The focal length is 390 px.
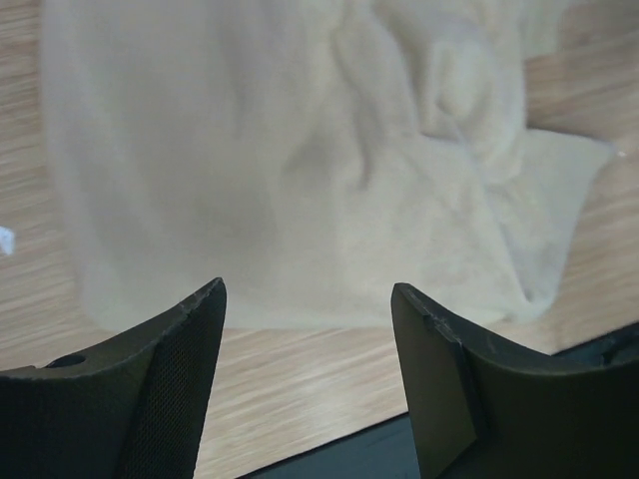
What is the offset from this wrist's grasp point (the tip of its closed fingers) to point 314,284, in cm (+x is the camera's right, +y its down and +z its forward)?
(-0.1, 1.0, 11.2)

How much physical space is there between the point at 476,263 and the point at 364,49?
16.4cm

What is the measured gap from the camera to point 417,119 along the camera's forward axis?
21.5 centimetres

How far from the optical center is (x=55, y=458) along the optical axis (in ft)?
0.183

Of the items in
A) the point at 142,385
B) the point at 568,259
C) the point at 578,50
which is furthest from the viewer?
the point at 568,259

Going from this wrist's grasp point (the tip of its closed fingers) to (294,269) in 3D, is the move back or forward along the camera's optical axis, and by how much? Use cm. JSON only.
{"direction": "forward", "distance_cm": 10.5}

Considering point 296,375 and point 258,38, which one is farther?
point 296,375

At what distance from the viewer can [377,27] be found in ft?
0.705

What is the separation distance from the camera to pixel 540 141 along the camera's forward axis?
26.6 cm

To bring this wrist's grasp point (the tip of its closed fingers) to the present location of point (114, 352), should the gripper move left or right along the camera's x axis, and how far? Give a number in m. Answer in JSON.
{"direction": "left", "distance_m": 0.040}

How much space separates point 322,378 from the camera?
28.8 centimetres

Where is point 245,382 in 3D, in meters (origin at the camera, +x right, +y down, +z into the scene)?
(-0.053, 0.099, 0.273)

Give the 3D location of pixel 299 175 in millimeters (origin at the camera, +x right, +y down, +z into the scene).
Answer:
(-13, -40, 235)

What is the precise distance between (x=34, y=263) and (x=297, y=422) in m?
0.205

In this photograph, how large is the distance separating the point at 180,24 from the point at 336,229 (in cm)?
14.2

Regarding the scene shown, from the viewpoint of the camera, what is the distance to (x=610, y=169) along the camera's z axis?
287 mm

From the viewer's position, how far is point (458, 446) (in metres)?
0.084

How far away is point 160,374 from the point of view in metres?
0.085

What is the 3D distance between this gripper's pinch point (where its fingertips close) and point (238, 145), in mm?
112

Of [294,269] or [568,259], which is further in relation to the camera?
[568,259]

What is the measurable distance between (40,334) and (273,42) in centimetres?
21.5

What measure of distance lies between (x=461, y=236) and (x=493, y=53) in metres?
0.113

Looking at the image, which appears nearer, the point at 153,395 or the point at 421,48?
the point at 153,395

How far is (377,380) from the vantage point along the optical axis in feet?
0.985

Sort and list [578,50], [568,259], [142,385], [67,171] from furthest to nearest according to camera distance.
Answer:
[568,259]
[578,50]
[67,171]
[142,385]

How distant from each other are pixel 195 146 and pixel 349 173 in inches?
3.60

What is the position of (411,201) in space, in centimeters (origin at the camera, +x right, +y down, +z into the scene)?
(5.7, -2.6, 24.7)
